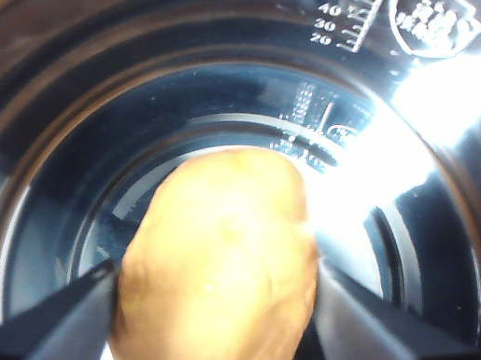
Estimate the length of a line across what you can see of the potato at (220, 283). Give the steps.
Real span: about 5.5 cm
Edge pixels: (122, 268), (314, 298)
Apparent span = sqrt((314 - 122)^2 + (298 - 268)^2) = 194 px
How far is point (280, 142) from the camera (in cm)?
19.1
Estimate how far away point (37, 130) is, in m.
0.16
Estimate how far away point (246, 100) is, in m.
0.18
